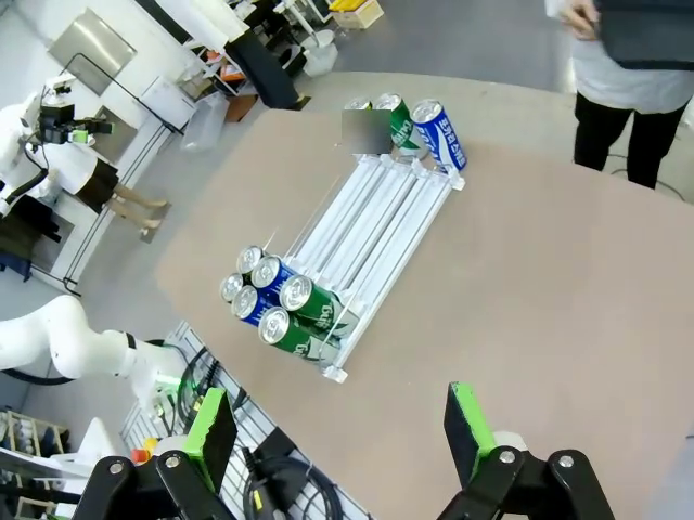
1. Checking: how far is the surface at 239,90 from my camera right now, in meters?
Roughly 3.363 m
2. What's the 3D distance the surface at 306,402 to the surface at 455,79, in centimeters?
Roughly 199.0 cm
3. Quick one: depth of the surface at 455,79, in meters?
Roughly 1.981 m
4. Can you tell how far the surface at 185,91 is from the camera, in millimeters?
Roughly 3769 mm
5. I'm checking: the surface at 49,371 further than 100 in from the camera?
Yes
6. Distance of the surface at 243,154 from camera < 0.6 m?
No
